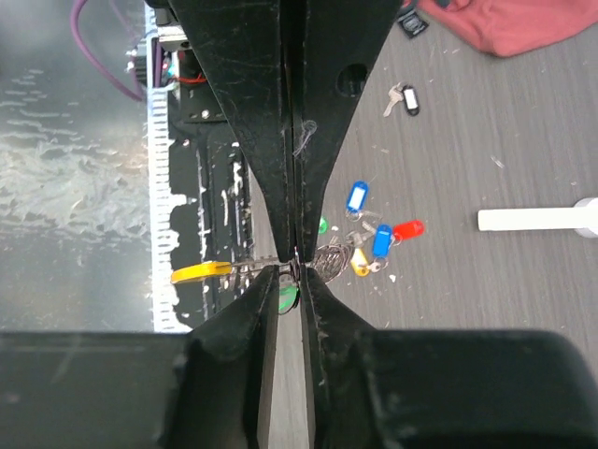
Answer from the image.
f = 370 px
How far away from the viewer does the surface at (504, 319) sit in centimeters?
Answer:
about 51.7 cm
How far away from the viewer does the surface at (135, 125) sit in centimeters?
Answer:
about 51.6 cm
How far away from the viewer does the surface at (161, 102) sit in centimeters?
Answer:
about 52.3 cm
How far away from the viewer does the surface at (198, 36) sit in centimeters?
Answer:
about 7.4 cm
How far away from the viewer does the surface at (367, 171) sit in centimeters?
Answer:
about 53.1 cm
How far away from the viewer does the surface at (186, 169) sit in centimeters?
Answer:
about 51.2 cm
